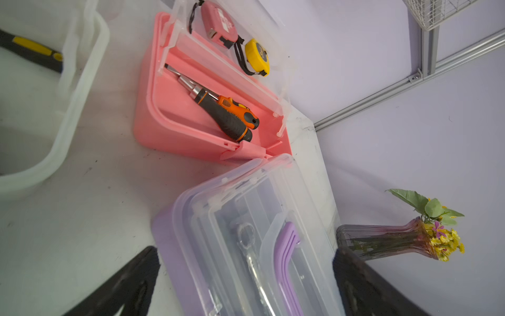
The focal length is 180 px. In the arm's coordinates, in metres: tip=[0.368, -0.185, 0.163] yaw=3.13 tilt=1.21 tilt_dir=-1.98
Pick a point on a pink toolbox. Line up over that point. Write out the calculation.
Pink toolbox: pixel (174, 126)
Going straight down, the gripper lands at: (147, 266)
Error right in the picture ≈ -0.033 m (measured in the arm's xy plane; from this camera angle, the point appears right of the landing spot)
Error up in the picture ≈ 0.109 m
Picture right, in the arm's axes = (cos(yaw), sin(yaw)) = (cos(3.13), sin(3.13)) = (-1.000, 0.012)
Picture up, in the arm's axes = (-sin(yaw), cos(yaw)) = (-0.012, -1.000)
Move = error right × picture right + error up × picture up = -0.033 × (-1.000, 0.012) + 0.109 × (-0.012, -1.000) = (0.032, -0.109) m
Goal = tip + move = (0.368, -0.185) + (0.032, -0.109) = (0.400, -0.294) m
Length of the move = √(0.032² + (-0.109)²) = 0.114 m
Lined up to begin with (within 0.02 m)? 0.114 ≥ 0.02, so no
